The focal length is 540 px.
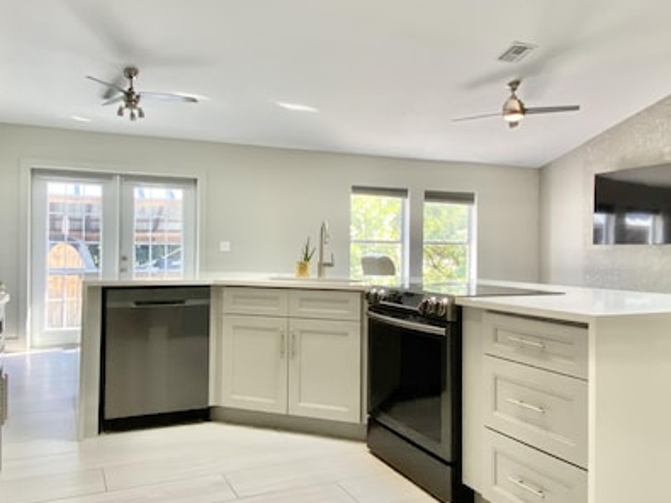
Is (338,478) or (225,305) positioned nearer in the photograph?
(338,478)

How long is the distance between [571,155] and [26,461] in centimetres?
708

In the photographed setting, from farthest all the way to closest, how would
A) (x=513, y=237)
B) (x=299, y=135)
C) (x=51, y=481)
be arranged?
(x=513, y=237)
(x=299, y=135)
(x=51, y=481)

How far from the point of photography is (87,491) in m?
2.28

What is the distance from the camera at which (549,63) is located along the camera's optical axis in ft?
15.5

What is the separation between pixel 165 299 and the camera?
9.99ft

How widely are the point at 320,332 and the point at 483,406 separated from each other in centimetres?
112

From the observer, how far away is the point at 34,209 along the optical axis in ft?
18.3

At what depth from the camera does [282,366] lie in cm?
305

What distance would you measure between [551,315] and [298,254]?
5.01m

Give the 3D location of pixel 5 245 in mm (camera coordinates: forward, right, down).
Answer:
(5455, -3419, -62)

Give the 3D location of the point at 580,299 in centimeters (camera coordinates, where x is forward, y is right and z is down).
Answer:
(211, 95, 19)

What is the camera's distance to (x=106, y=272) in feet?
19.2

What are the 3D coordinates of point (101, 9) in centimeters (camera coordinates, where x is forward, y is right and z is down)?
(355, -157, -162)

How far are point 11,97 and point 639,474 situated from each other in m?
5.47

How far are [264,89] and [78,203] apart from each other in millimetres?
2513

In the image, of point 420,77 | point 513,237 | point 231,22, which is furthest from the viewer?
point 513,237

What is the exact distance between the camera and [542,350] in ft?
6.03

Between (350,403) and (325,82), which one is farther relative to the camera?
(325,82)

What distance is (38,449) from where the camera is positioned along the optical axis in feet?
8.99

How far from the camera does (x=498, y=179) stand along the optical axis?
303 inches

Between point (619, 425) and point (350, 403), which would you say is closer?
point (619, 425)

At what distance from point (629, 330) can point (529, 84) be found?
13.2ft
